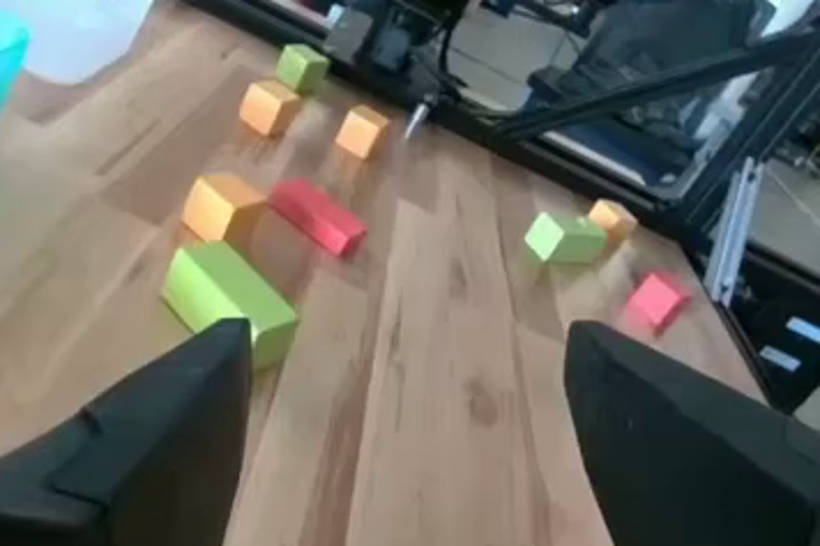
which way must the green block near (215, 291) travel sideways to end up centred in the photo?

Right

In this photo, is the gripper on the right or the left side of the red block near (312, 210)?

Right

